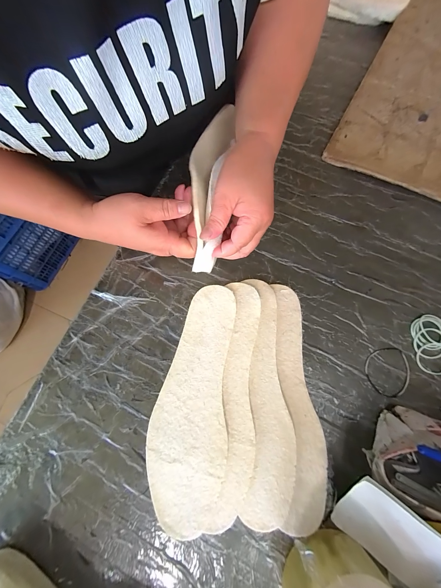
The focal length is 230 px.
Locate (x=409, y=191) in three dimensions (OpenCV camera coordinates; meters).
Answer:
(0.297, -0.160, 0.356)

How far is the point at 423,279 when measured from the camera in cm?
32.5

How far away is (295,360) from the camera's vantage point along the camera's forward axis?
0.294m

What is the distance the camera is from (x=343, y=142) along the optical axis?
385mm

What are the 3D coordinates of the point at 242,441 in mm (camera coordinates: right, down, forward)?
(25, 169, 259)

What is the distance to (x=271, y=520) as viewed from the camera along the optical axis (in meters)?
0.242

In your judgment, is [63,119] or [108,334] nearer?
[63,119]

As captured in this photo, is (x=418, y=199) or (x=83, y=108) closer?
(x=83, y=108)

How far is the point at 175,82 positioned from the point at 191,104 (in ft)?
0.086

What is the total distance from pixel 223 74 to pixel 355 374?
0.372 m

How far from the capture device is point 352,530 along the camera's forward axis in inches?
9.63

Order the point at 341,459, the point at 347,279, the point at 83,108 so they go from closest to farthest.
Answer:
the point at 83,108 → the point at 341,459 → the point at 347,279

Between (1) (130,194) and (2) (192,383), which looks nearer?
(1) (130,194)

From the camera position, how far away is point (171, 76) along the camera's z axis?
199 millimetres

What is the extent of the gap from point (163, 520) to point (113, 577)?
73mm

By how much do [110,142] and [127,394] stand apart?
0.936ft

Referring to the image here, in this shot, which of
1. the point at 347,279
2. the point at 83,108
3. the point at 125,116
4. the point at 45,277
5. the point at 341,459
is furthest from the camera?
the point at 45,277

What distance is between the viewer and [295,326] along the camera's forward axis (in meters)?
0.304

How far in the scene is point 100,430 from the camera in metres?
0.279

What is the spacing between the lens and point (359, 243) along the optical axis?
34.7 cm

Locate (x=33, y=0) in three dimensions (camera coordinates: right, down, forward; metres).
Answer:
(-0.112, -0.175, 0.135)

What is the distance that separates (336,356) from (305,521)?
18.4cm

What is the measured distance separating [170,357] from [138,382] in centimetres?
5.1
